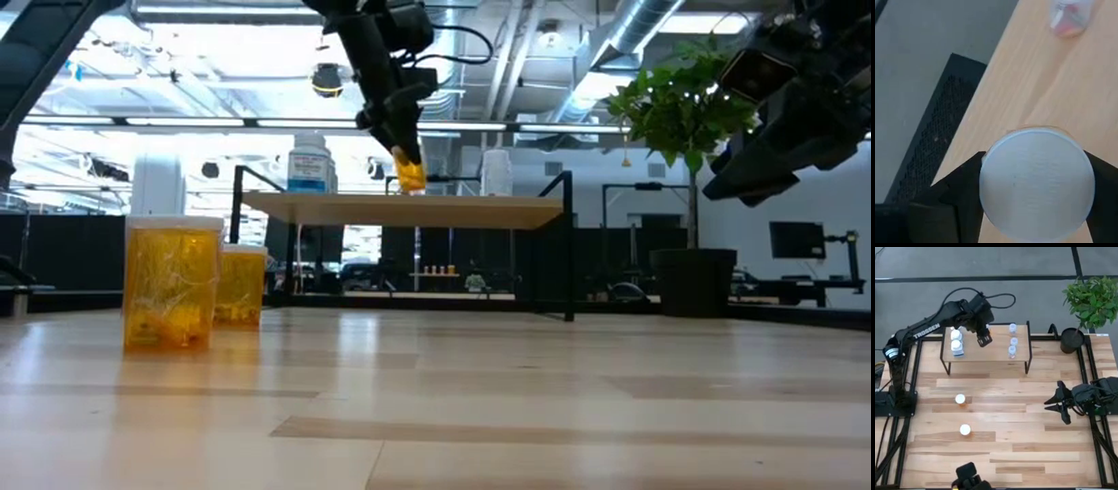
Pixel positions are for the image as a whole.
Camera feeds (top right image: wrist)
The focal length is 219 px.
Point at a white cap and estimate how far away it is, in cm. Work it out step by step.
Position in the image: (1035, 185)
Edges: (979, 185), (1094, 185)
Size in pixels = 1094 - 979 = 115 px
Actual size: about 4.4 cm
Distance = focal length * actual size / size in pixels = 219 * 4.4 / 115 = 8.4 cm
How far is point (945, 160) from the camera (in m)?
0.191
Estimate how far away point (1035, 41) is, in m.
0.194
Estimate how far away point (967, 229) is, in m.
0.079
